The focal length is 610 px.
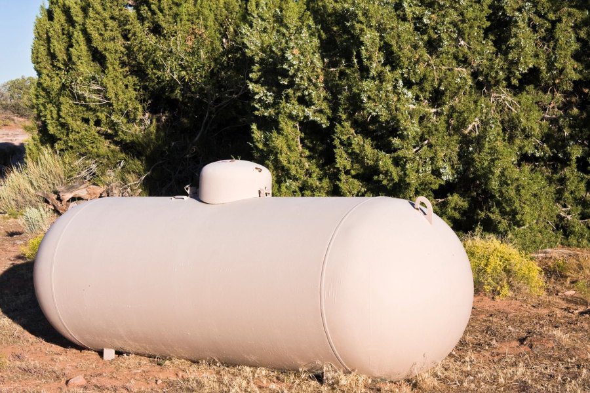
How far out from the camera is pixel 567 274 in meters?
8.93

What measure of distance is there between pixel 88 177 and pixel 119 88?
7.99 ft

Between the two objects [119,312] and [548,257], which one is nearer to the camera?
[119,312]

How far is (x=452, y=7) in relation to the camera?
33.4ft

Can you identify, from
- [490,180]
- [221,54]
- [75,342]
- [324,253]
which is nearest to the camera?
[324,253]

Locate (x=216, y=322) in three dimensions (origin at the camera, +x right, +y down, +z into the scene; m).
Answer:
(-0.67, 1.07, 5.17)

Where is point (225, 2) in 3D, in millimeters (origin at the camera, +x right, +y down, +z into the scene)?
(-1623, -4547, 14266)

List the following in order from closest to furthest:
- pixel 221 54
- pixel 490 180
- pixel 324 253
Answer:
pixel 324 253 < pixel 490 180 < pixel 221 54

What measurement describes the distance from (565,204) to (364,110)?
163 inches

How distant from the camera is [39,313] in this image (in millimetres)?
7812

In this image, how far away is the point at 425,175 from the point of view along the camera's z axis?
31.6ft

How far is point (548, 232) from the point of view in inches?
410

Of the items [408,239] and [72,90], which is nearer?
[408,239]

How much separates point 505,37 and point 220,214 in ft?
23.4

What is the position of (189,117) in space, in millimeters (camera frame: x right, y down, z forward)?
(-2515, -1877, 14438)

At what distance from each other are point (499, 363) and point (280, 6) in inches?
376

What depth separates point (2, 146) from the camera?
23.7 metres

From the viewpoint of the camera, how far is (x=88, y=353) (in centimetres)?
632

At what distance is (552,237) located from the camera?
34.5ft

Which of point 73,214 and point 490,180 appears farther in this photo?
point 490,180

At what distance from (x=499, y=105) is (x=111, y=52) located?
29.5 ft

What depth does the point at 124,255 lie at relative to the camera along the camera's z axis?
18.4 feet

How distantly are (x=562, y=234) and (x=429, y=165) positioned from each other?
3.11 m
